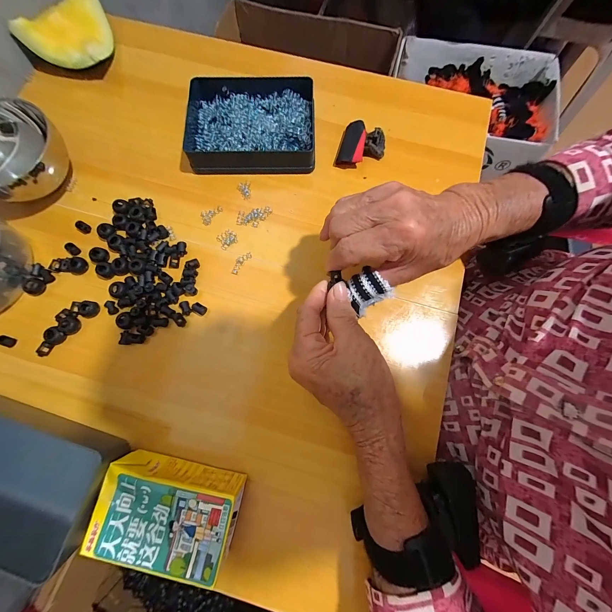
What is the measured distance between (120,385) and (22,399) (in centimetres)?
9.4

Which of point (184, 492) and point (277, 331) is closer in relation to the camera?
point (184, 492)

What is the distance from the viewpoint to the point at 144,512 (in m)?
0.207

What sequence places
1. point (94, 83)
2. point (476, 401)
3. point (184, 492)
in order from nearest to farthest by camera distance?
point (184, 492) → point (476, 401) → point (94, 83)

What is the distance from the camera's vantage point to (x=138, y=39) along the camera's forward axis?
0.366m

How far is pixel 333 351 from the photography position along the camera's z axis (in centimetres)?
20.0

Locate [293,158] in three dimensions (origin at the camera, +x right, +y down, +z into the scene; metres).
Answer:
(-0.014, -0.167, 0.302)

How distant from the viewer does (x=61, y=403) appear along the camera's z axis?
261mm

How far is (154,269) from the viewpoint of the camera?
286 millimetres

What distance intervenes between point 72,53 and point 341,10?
1.077 m

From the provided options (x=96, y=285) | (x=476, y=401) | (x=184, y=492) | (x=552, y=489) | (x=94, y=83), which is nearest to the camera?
(x=552, y=489)

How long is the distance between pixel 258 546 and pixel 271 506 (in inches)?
1.23

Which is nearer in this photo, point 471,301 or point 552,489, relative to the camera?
point 552,489

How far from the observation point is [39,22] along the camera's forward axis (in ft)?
1.094

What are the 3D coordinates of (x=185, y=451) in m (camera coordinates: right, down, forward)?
(-0.114, 0.137, 0.251)

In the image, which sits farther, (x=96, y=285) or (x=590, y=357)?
(x=96, y=285)

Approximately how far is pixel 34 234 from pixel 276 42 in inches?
32.54

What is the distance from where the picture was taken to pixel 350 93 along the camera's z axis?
0.355 meters

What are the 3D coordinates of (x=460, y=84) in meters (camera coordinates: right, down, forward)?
(0.375, -0.538, 0.649)

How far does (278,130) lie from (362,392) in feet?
1.025

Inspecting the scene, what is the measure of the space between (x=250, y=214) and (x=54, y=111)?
29.1cm

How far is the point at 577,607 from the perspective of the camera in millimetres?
144

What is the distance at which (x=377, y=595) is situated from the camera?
7.43 inches
